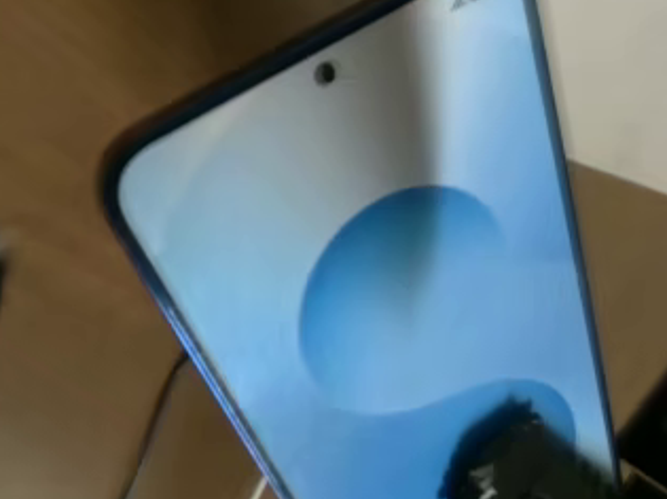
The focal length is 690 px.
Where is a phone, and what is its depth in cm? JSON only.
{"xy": [341, 208], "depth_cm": 11.3}
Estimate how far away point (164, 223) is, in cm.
10.4
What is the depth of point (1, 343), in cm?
26.4
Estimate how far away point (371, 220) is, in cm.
11.6
